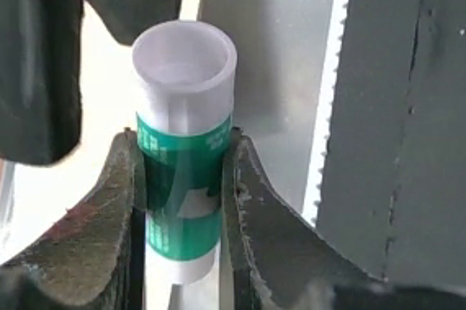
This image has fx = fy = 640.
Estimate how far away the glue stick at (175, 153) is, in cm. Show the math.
Actual size ≈ 1.6 cm
Opposite edges: (143, 153), (224, 153)
Size in pixels = 224 - 143 = 81 px
Depth = focal length · actual size / size in pixels = 640 · 1.6 / 81 = 12.6 cm
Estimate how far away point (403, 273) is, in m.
0.360
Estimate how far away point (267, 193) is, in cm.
10.6
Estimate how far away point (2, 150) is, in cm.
9.2
